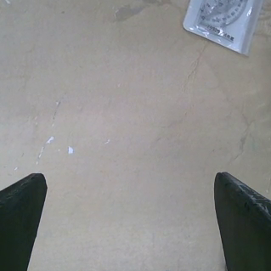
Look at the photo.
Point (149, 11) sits 0.343 metres from the camera.
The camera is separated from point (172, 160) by 0.350 metres.
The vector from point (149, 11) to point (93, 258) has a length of 0.259 metres.
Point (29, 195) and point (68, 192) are 0.203 metres apart.
